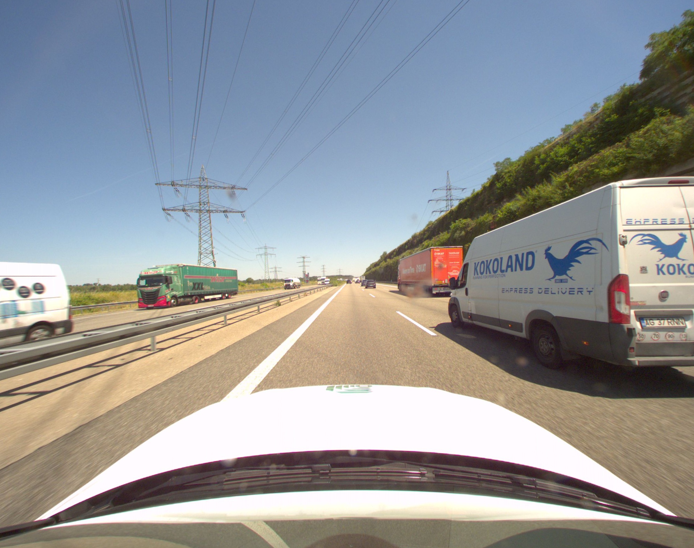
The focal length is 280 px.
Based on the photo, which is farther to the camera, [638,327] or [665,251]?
[638,327]

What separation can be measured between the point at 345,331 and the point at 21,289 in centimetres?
876

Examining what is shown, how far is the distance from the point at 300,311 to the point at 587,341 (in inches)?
452

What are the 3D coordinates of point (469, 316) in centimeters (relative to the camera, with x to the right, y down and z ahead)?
(332, 113, 772)

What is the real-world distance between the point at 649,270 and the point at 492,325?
3.60m

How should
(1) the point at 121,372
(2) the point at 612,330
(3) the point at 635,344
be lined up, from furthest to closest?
(1) the point at 121,372
(2) the point at 612,330
(3) the point at 635,344

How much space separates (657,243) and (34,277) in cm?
1297

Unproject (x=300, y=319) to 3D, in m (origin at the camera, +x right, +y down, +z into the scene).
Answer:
(-1.85, 1.78, 11.17)

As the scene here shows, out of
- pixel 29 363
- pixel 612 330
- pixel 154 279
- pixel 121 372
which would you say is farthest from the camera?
pixel 154 279

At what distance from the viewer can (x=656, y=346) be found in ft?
9.89

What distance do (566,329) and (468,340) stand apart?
2.80m

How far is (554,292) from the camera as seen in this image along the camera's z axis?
14.8 ft

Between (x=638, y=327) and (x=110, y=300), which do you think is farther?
(x=110, y=300)

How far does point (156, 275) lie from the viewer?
84.9 feet

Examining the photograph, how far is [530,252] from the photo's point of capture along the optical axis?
515cm

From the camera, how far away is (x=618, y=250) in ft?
11.4

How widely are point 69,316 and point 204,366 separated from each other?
6.84 m

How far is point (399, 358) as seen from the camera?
5.46 metres

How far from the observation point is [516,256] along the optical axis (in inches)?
221

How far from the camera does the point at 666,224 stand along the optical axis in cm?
299

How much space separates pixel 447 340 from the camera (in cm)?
691

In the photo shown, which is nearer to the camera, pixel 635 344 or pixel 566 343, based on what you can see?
pixel 635 344

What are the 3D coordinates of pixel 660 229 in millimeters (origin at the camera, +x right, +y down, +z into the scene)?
(3333, -470, 3043)
